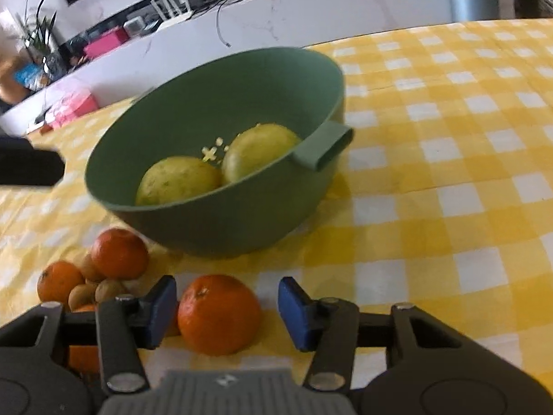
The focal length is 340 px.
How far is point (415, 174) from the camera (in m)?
0.219
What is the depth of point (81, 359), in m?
0.162
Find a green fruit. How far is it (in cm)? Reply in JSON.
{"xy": [256, 147], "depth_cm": 21.3}
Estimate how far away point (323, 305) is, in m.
0.096
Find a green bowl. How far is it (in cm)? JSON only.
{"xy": [294, 88], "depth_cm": 27.1}
